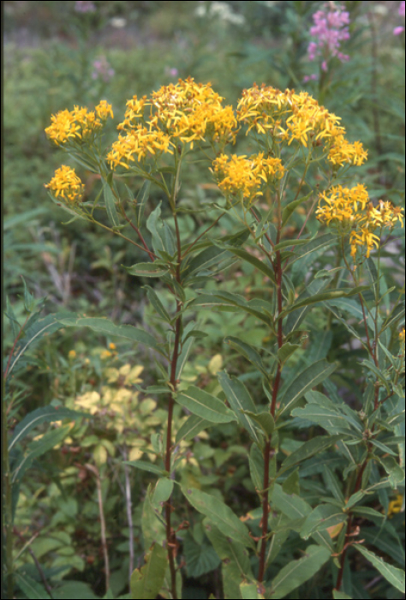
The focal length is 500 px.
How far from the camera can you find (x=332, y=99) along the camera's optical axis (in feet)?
8.26

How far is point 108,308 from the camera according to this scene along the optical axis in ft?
11.0

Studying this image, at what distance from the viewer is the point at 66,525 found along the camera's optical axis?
203 cm

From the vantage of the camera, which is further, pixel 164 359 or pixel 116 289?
pixel 116 289

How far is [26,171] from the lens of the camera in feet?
15.9

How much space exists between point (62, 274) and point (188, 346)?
2.33 meters

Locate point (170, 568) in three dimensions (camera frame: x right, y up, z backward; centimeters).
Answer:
(-10, -80, -149)

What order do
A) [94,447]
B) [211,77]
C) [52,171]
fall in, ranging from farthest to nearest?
[211,77] > [52,171] > [94,447]

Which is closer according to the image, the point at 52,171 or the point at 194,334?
the point at 194,334

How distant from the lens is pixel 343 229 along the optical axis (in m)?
1.10

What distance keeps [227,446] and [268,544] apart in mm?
540

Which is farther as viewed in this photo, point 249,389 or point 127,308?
point 127,308

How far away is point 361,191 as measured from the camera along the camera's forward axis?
1102 millimetres

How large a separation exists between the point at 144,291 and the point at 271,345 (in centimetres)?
118

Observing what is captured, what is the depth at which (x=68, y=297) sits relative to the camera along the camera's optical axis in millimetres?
3201

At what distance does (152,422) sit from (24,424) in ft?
1.91

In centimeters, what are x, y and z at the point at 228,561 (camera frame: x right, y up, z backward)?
(7, -75, -143)

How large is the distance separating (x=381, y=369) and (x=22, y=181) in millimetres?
3847

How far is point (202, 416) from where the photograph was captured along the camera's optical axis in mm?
1111

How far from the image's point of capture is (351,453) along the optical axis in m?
1.38

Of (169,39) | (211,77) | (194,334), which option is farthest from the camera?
(169,39)

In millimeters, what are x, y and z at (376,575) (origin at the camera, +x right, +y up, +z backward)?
(606, -963, -1742)

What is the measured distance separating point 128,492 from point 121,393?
36 centimetres
